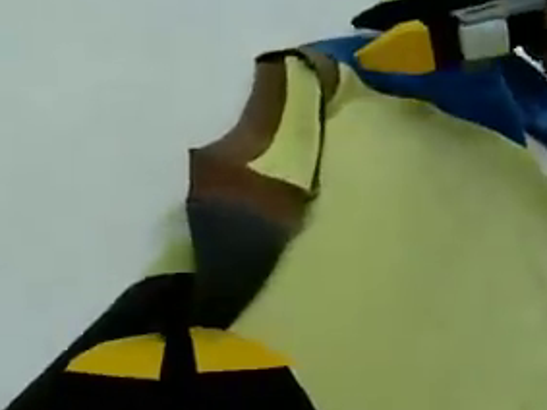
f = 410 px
### Looking from the camera, how much further away is the spot at pixel (14, 58) than the spot at pixel (354, 407), in inches?
1.7 inches

### Depth of the garment at (435, 248) from the viewer, in inches?
7.7 inches

### Of the spot at pixel (145, 304) and the spot at pixel (155, 236), which has the smaller depth?
the spot at pixel (145, 304)

### Are the camera and the spot at pixel (470, 360) separated by more than 10 inches? Write 1 for yes and 0 for no.
0

### depth of the spot at pixel (462, 26)
Use inches.
8.1 inches

### From this vantage point, how far off is the spot at pixel (501, 180), in inches?
9.8 inches

